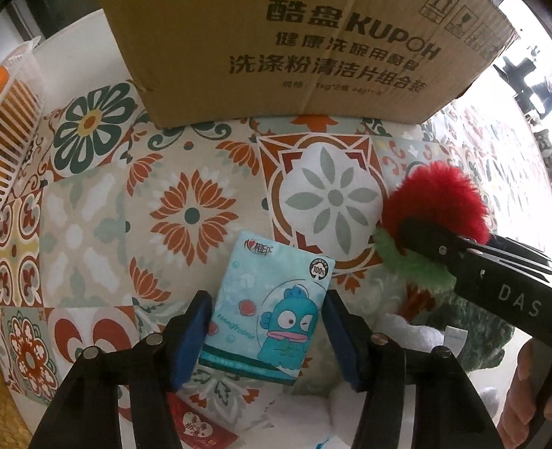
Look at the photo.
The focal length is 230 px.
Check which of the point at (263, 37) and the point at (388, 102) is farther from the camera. the point at (388, 102)
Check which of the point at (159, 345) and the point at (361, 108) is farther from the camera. the point at (361, 108)
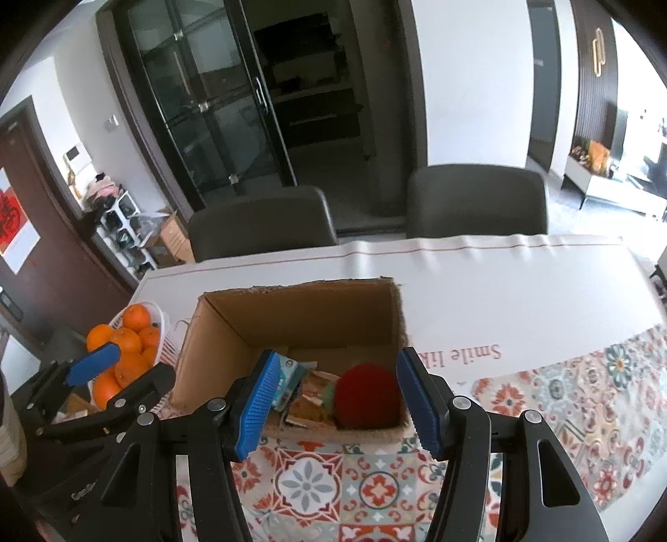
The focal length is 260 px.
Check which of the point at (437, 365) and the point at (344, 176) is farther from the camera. the point at (344, 176)
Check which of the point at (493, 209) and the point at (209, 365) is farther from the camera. the point at (493, 209)
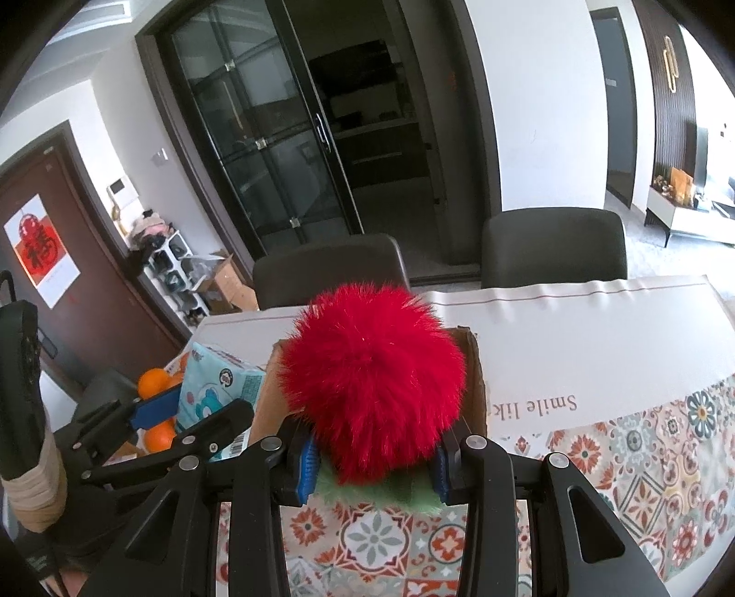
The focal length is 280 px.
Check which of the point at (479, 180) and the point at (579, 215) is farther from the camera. the point at (479, 180)
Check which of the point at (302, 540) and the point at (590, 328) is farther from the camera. the point at (590, 328)
